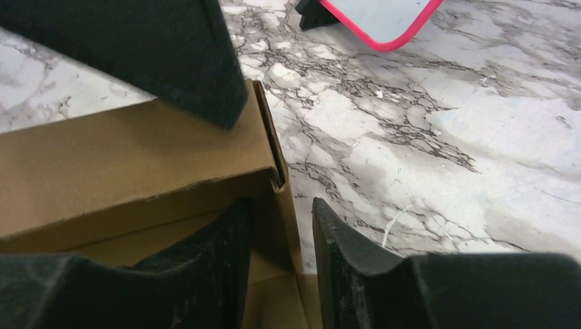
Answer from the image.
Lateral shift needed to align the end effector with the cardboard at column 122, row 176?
left: 1.8 in

